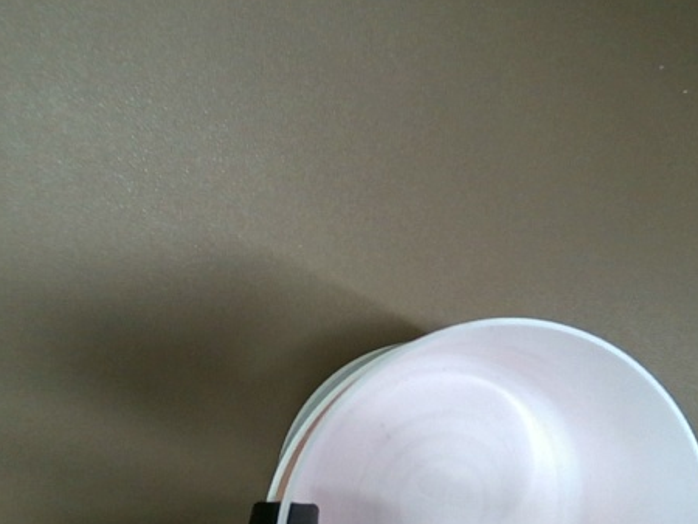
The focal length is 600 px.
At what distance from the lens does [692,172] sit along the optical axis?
0.782ft

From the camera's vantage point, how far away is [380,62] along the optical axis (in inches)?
8.04

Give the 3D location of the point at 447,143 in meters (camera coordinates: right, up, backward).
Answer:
(0.033, 0.040, -0.211)

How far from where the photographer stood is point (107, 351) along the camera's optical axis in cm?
18.4

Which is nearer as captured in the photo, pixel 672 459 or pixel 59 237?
pixel 672 459

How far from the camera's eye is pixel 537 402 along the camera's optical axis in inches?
7.06

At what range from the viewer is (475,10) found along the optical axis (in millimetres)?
212

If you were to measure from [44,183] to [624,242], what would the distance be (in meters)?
0.203

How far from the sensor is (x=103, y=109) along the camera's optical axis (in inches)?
7.14

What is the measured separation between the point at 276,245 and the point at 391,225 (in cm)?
4.0

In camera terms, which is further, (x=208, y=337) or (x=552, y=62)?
(x=552, y=62)

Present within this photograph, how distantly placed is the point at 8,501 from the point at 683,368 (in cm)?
25.1

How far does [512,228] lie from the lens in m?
0.219

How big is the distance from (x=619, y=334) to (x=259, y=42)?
0.168 metres

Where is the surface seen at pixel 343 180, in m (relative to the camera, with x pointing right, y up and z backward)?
(-0.002, 0.027, -0.202)

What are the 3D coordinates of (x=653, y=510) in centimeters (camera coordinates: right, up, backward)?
(8.3, -6.8, -16.2)

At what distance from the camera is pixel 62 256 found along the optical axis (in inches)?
7.06

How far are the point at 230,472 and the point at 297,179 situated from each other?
0.328 feet

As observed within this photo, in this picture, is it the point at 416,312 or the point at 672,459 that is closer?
the point at 672,459

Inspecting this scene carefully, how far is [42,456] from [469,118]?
17.9 cm

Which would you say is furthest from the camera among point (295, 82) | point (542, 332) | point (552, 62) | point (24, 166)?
point (552, 62)

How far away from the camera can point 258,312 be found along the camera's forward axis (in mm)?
196

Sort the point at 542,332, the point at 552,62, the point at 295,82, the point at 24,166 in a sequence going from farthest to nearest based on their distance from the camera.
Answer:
the point at 552,62
the point at 295,82
the point at 24,166
the point at 542,332
